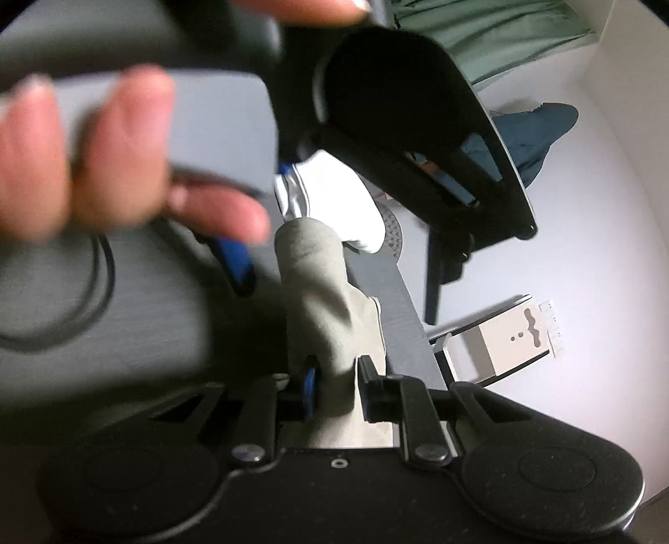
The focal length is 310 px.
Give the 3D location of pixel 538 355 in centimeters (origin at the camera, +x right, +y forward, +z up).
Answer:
(108.0, 143.8, -35.3)

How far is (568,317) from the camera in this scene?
4.630 feet

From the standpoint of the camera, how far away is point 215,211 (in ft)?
0.29

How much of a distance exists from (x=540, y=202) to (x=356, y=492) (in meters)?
1.83

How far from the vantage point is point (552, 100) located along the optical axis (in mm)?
1268

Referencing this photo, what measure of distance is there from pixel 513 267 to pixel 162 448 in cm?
176.2

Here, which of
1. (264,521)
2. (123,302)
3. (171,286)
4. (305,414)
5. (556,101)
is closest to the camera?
(264,521)

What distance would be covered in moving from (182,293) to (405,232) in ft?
5.41

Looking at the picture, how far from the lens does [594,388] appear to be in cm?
134.6

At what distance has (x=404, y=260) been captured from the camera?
1.73 m

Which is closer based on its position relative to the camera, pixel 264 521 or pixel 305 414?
pixel 264 521

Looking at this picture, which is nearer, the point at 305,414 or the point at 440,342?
the point at 305,414

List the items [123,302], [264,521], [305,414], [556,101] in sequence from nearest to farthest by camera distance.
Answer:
1. [264,521]
2. [305,414]
3. [123,302]
4. [556,101]

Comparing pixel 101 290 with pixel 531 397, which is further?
pixel 531 397

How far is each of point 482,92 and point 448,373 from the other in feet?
4.34

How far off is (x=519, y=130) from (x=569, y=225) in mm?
657

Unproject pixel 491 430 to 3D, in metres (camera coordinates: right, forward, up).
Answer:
(0.034, 0.059, -0.032)

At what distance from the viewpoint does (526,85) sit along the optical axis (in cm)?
117.3

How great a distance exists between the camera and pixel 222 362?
163 mm

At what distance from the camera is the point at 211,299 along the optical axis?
175mm

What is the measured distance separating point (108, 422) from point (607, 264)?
6.697 feet

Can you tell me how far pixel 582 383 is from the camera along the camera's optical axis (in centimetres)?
137.7

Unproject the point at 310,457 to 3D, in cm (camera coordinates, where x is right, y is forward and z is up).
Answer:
(-0.6, 5.5, -3.3)
